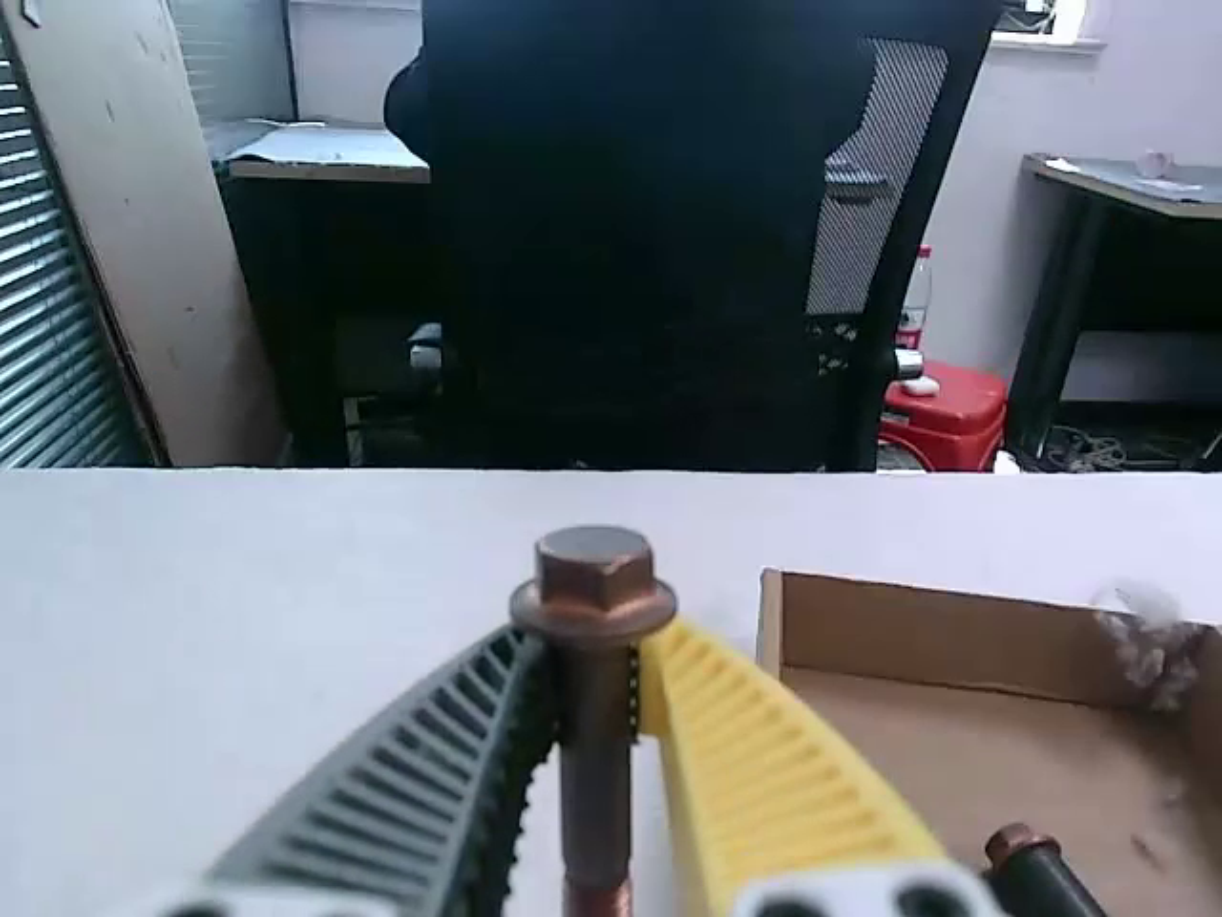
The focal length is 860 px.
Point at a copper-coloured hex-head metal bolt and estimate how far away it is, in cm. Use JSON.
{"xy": [592, 600], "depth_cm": 11.8}
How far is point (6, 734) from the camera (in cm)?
29.9
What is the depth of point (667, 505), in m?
0.475
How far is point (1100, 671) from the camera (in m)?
0.306
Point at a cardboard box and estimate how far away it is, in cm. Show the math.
Location: (995, 707)
Edge pixels: (977, 865), (1009, 601)
Apparent size = √((1009 − 977)² + (865 − 601)²) = 266 px
Real size ≈ 9.2 cm
Depth = focal length × real size ÷ apparent size = 860 × 9.2 ÷ 266 = 29.7 cm
